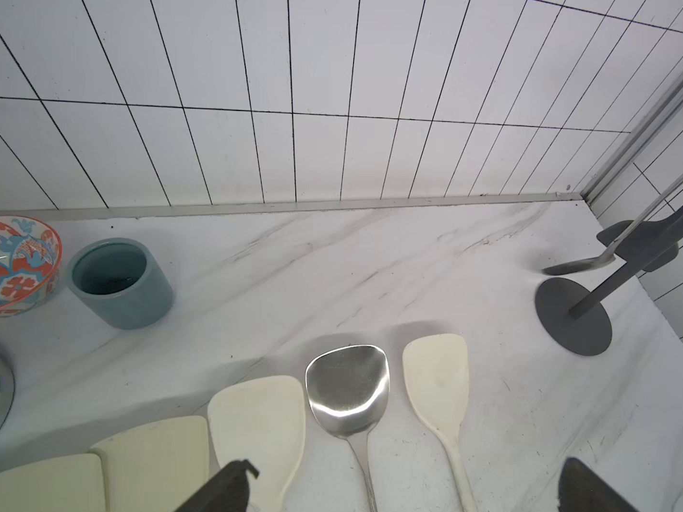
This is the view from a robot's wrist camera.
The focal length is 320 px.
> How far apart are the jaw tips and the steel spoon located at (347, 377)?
291 mm
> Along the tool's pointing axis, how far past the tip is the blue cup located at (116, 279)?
282 mm
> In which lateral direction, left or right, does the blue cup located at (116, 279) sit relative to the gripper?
left
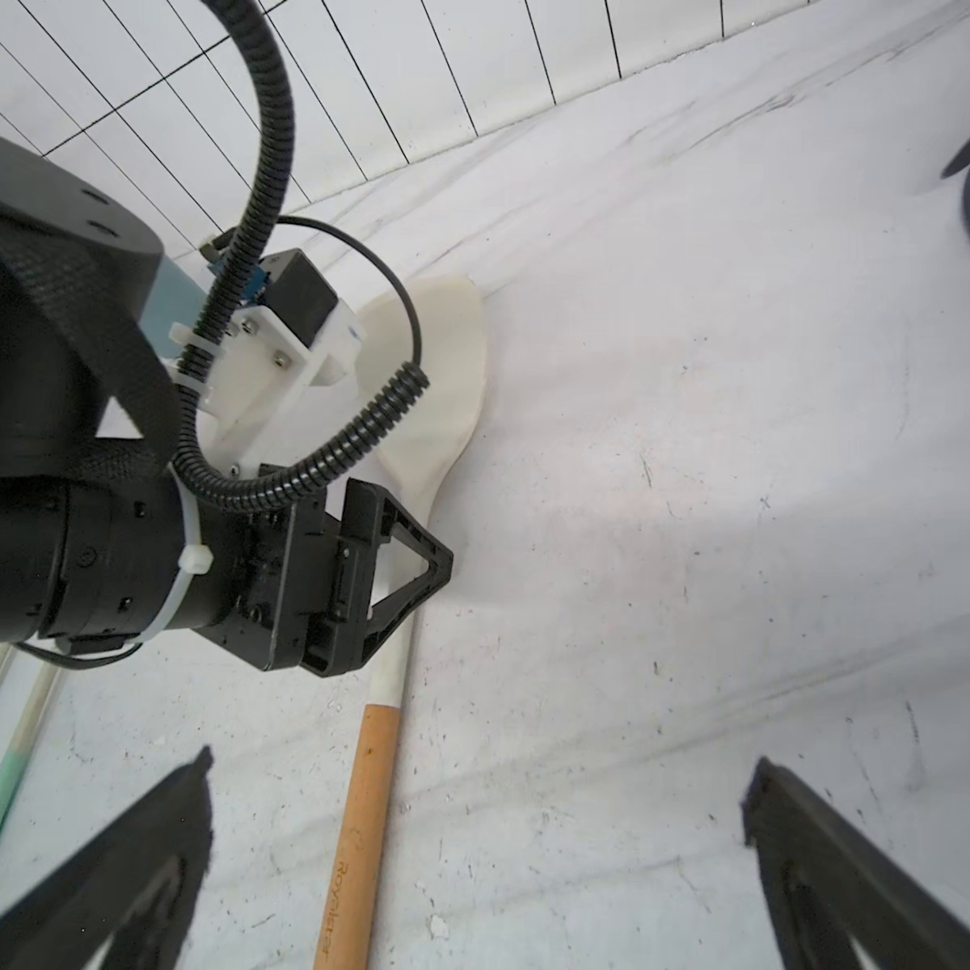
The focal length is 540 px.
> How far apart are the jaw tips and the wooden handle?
174 mm
